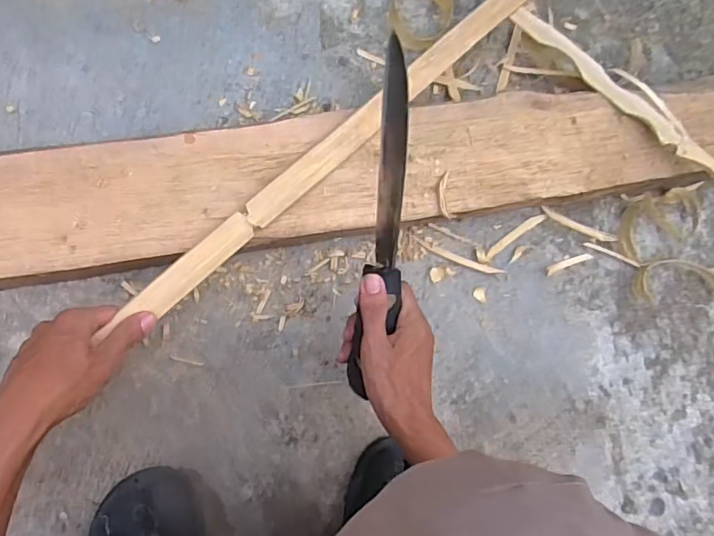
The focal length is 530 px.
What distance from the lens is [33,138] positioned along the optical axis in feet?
1.657

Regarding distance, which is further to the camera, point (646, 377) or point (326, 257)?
point (646, 377)

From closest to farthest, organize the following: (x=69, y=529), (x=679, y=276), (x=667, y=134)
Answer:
1. (x=69, y=529)
2. (x=667, y=134)
3. (x=679, y=276)

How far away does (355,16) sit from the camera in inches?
24.61

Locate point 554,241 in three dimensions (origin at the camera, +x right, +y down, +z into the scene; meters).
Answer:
(0.222, -0.029, 0.667)

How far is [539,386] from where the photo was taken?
2.103ft

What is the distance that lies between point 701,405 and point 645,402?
75 millimetres

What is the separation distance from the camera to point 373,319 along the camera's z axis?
46.0 centimetres

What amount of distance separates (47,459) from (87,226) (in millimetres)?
230

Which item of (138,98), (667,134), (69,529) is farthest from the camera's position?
(667,134)

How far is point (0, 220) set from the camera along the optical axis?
0.439 m

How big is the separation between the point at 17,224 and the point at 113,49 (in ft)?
0.710

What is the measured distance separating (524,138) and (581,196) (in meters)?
0.092

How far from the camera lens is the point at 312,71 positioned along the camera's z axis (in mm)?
598

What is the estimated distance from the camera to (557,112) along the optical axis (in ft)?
2.044

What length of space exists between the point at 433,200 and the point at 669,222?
330 millimetres

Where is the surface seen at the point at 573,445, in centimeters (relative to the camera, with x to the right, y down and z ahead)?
(23.9, 20.6, 64.3)

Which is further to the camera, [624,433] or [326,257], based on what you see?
[624,433]

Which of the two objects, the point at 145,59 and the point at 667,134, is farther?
the point at 667,134

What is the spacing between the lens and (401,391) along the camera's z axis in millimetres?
451

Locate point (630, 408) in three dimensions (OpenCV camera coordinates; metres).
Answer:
(0.313, 0.167, 0.674)

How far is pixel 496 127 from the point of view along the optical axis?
1.955 feet

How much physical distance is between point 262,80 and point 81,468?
0.443m
